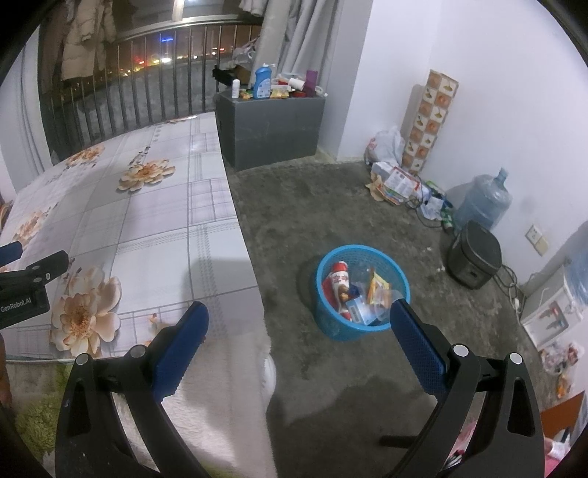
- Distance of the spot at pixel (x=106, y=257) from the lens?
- about 0.159m
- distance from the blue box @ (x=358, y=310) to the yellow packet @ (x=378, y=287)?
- about 0.090m
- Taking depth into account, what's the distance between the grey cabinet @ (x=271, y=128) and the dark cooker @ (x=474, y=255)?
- about 1.141m
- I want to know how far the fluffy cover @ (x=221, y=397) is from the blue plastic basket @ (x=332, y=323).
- about 0.414m
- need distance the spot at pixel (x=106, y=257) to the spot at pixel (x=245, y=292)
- about 0.148m
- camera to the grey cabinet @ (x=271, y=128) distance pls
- about 1.086m
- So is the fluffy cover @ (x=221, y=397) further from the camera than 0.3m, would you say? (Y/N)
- N
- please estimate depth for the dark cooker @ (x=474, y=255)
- about 0.717m
